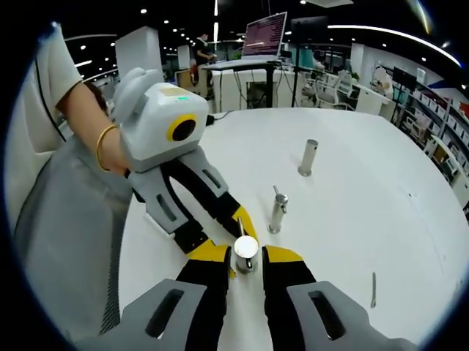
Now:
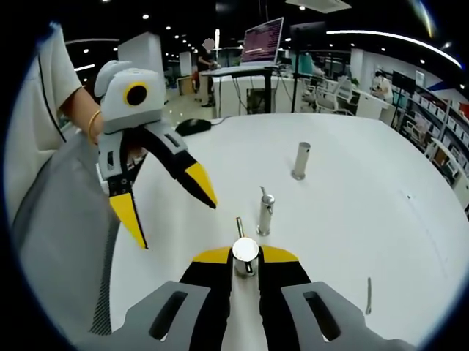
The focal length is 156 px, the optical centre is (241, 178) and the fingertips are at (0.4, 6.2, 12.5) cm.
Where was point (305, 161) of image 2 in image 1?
[313, 158]
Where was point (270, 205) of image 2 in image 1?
[284, 204]
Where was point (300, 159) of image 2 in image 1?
[308, 156]
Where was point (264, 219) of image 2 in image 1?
[275, 217]
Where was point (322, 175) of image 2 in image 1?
[328, 172]
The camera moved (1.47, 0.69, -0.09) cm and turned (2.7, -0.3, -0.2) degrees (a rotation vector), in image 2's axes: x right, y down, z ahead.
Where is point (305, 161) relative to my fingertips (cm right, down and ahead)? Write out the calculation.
In image 1: (313, 158)
Lens distortion: small
With the camera's turn undone = (313, 158) rotated by (-2.7, 0.3, 0.2) degrees = (314, 166)
Parallax in x = 314 - 305 = 9 px, too small to triangulate
Depth by eye ≈ 23.8 cm
Right of the camera ≈ 10.4 cm
Down from the camera ≈ -2.9 cm
Offset = (right, down, depth) - fingertips = (10.4, -2.9, 23.8) - (0.4, 6.2, 12.5) = (10.0, -9.1, 11.3) cm
Between the fingers? no
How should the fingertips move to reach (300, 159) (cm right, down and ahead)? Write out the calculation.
In image 1: (308, 156)
Lens distortion: small
With the camera's turn undone = (308, 156) rotated by (-2.7, 0.3, 0.2) degrees = (309, 164)
Parallax in x = 309 - 300 = 9 px, too small to triangulate
Depth by eye ≈ 23.7 cm
Right of the camera ≈ 9.5 cm
Down from the camera ≈ -3.1 cm
Offset = (right, down, depth) - fingertips = (9.5, -3.1, 23.7) - (0.4, 6.2, 12.5) = (9.1, -9.3, 11.2) cm
Between the fingers? no
